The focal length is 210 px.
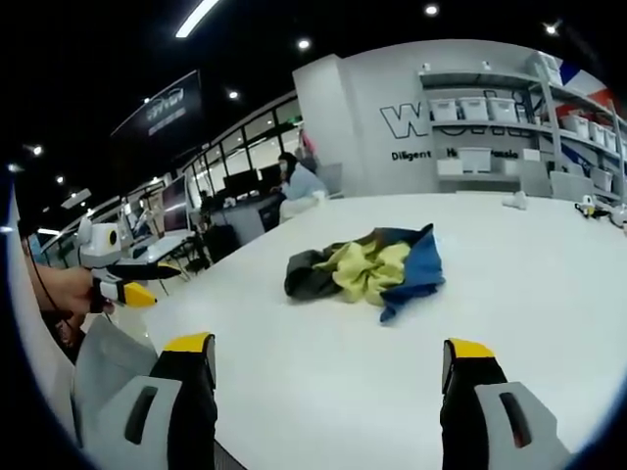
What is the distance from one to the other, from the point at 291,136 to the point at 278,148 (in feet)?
1.344

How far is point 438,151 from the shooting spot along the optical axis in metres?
2.121

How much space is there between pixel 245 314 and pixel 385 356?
0.289 m

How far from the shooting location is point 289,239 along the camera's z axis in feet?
2.520

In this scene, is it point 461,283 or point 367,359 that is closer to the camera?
point 367,359

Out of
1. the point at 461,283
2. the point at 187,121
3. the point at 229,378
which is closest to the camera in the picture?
the point at 229,378

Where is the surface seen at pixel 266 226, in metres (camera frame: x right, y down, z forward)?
(-0.703, -0.226, 2.432)

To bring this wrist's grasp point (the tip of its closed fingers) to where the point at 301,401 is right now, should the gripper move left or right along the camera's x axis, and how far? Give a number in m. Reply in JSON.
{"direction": "left", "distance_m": 0.041}

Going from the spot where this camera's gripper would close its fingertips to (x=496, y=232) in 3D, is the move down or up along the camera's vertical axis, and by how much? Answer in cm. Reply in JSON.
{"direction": "up", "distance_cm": 9.3}

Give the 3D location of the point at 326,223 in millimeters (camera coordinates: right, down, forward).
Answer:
(5, -89, 852)

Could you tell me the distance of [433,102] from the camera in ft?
4.867

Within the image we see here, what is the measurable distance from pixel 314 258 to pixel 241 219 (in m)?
2.322

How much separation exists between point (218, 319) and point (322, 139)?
273.0cm

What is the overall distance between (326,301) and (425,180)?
2.551 m

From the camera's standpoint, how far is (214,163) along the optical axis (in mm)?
4960

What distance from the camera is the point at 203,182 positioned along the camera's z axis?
211.84 inches

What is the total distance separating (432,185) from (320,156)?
1.556 meters

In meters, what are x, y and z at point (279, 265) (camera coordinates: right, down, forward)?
(-0.130, 0.058, 0.579)

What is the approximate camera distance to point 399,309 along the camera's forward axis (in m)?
0.322

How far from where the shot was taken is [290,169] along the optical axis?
2.226 metres

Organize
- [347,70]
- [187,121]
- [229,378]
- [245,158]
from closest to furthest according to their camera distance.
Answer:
1. [229,378]
2. [187,121]
3. [347,70]
4. [245,158]

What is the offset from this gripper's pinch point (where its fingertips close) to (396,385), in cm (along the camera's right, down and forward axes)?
(7.4, 11.3, 7.1)

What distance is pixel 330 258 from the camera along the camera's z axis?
0.454 meters

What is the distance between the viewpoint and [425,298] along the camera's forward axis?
328 millimetres

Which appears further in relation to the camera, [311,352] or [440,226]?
[440,226]

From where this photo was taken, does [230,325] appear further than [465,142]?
No

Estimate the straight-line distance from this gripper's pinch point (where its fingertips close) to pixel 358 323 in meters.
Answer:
0.206
